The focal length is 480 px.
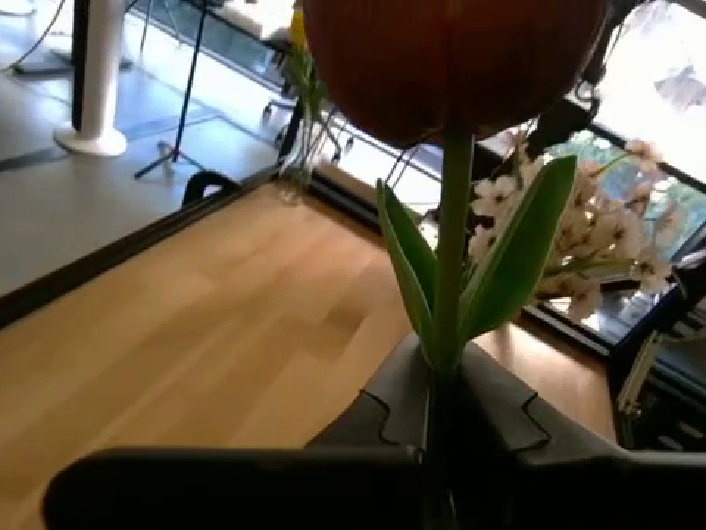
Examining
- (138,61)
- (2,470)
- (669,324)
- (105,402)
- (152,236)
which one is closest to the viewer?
(2,470)

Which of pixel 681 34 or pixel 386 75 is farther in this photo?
pixel 681 34

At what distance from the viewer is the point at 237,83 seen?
140.63 inches

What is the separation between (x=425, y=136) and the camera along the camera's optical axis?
0.291ft

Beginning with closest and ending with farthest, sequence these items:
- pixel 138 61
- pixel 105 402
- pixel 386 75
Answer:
1. pixel 386 75
2. pixel 105 402
3. pixel 138 61

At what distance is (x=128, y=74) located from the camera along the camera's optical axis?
306.8 cm

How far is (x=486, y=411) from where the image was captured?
6.6 cm

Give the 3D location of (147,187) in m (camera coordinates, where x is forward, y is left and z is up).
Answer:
(2.218, 0.934, 0.352)

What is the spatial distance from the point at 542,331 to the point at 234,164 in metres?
2.198

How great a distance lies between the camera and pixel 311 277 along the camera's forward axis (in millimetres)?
722

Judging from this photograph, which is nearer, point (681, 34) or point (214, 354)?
point (214, 354)

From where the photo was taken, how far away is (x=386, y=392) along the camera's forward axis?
2.86 inches

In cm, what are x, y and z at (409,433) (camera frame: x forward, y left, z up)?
(6.1, -0.7, -2.2)

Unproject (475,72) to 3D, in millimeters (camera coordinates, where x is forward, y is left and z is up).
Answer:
(78, -20, 32)

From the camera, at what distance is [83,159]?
218.5 cm

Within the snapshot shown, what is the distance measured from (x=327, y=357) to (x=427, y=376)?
0.540 metres

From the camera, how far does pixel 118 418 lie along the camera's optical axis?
0.448 meters

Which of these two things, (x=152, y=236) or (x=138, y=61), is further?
(x=138, y=61)

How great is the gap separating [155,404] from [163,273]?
0.194 metres

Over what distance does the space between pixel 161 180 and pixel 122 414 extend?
204.7cm

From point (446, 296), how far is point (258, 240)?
2.193 feet

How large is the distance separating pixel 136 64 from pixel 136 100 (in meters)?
0.554

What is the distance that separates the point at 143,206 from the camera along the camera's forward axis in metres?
2.089
